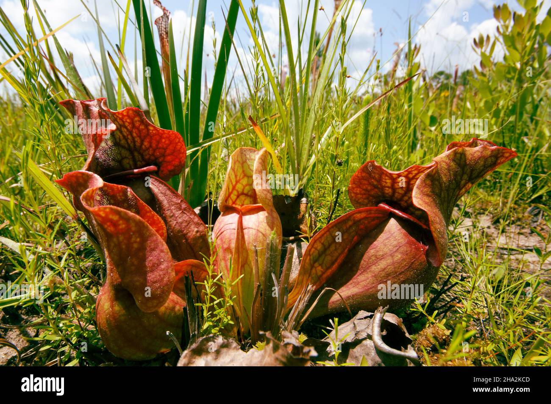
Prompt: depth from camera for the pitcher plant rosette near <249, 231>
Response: ~212 mm.

